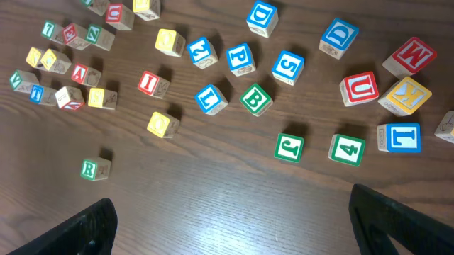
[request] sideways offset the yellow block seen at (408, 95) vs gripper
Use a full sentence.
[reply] The left/right gap between the gripper fingers and the yellow block seen at (408, 95) measures 19.3 cm right.
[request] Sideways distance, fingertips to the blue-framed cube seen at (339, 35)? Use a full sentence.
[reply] Relative to the jaws, the side-to-side position of the blue-framed cube seen at (339, 35) is 13.1 cm right.
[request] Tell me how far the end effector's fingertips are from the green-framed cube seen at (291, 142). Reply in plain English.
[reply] Straight-line range from the fingertips to the green-framed cube seen at (291, 142): 19.7 cm.
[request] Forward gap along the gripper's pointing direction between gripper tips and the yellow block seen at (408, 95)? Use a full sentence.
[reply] Ignoring sideways offset, the yellow block seen at (408, 95) is ahead of the fingertips along the approach axis by 16.2 cm.
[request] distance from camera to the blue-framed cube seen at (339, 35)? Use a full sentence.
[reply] Along the camera's viewing axis, the blue-framed cube seen at (339, 35) is 26.3 cm out.
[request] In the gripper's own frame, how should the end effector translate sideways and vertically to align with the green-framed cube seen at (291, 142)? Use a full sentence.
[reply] The sideways and vertical offset from the gripper's axis to the green-framed cube seen at (291, 142) is 7.8 cm right and 6.0 cm down.
